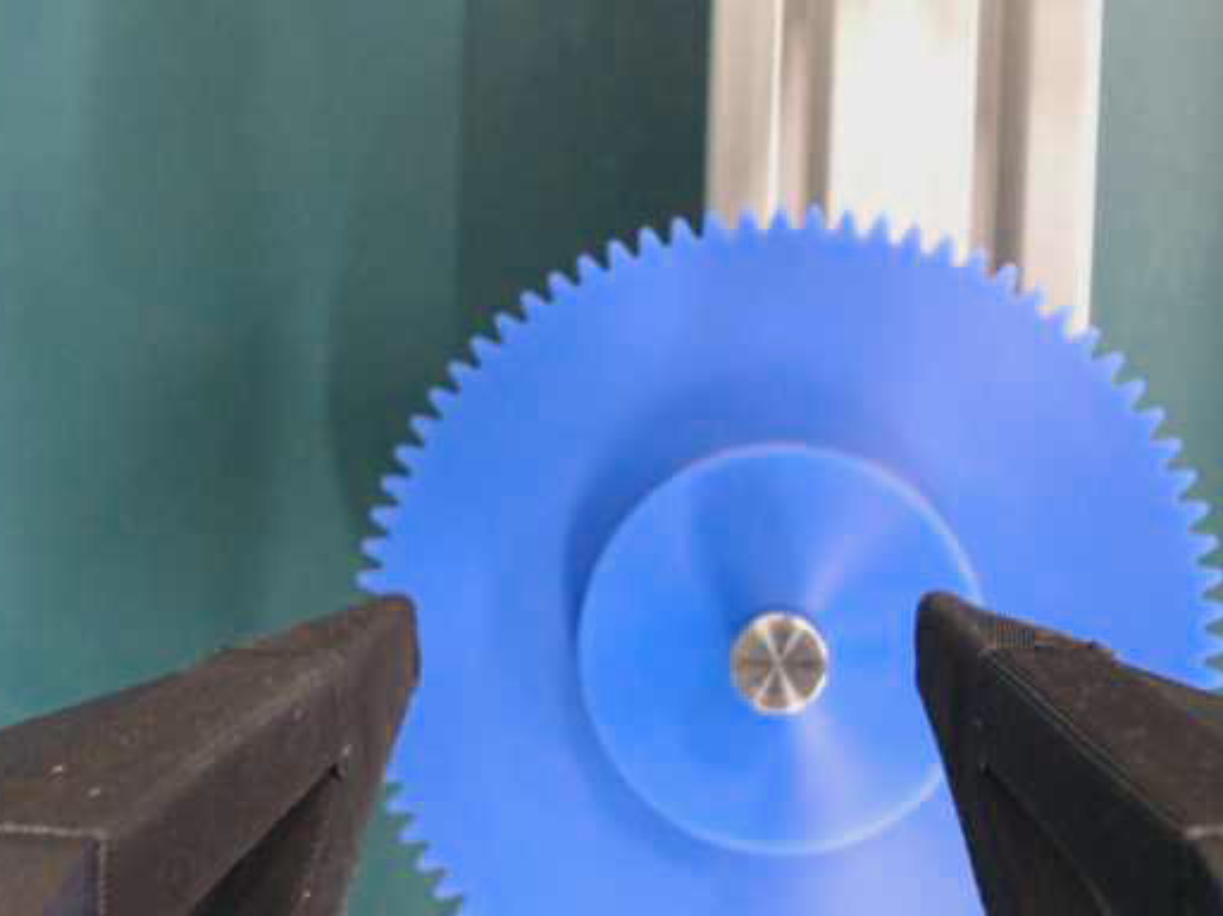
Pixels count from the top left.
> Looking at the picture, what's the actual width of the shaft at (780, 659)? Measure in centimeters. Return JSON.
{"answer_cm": 1.2}
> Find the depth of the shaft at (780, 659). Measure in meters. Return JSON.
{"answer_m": 0.192}
